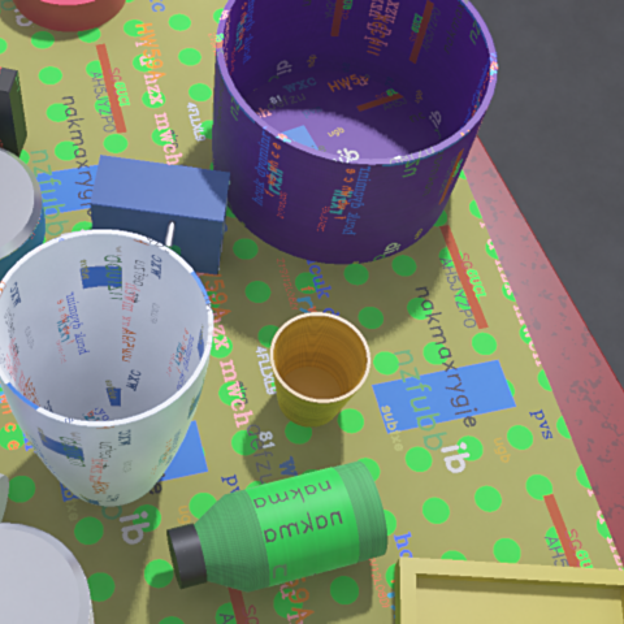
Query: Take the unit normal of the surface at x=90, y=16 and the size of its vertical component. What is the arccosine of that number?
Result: approx. 88°
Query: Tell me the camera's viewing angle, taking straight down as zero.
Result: approx. 30°
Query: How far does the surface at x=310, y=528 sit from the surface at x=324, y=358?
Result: approx. 12 cm
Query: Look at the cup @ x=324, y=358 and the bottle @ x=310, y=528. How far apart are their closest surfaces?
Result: approx. 3 cm
